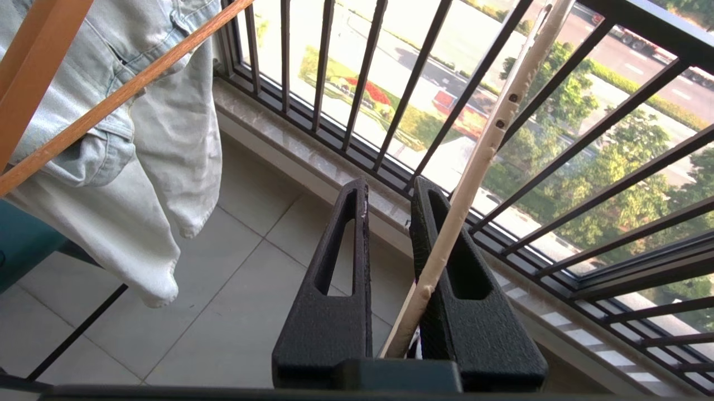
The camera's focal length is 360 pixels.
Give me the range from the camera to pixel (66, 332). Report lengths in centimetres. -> ~119.1 centimetres.
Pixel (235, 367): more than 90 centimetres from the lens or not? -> Yes.
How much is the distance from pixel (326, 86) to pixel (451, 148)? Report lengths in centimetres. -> ~42.1 centimetres.
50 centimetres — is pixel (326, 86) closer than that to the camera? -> No.
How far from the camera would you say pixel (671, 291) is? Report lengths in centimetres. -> ~97.2 centimetres.
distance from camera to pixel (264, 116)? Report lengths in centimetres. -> ~132.3 centimetres.
